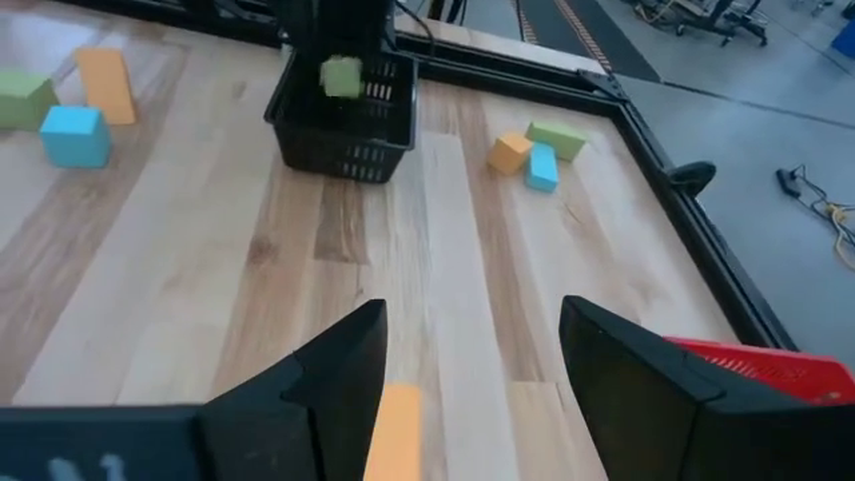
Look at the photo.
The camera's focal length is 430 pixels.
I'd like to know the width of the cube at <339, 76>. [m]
My estimate is 0.038 m.
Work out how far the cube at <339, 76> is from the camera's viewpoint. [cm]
The cube at <339, 76> sits about 39.2 cm away.
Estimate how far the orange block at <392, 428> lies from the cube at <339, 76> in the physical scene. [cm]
roughly 30.9 cm
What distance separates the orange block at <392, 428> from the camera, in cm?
About 21.9 cm.
